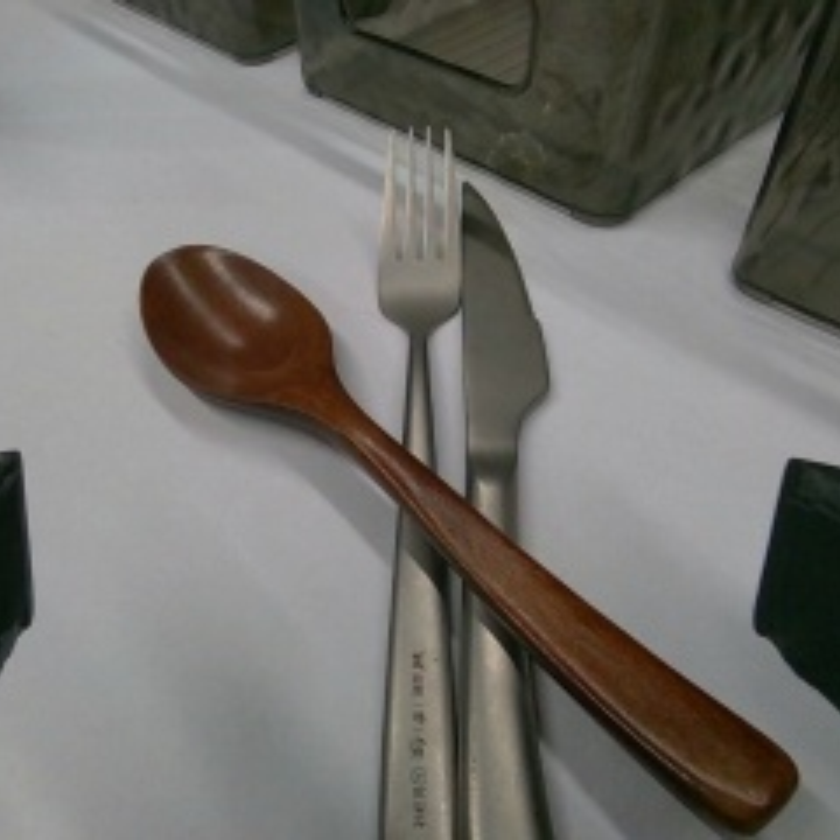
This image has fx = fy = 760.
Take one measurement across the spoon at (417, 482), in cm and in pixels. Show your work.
True size ≈ 17.4 cm
Endpoints: (152, 263), (788, 790)
Apparent size = √((788 − 152)² + (790 − 263)²) = 826 px
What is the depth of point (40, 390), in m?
0.21
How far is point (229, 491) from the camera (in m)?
0.18
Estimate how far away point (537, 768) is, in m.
0.13
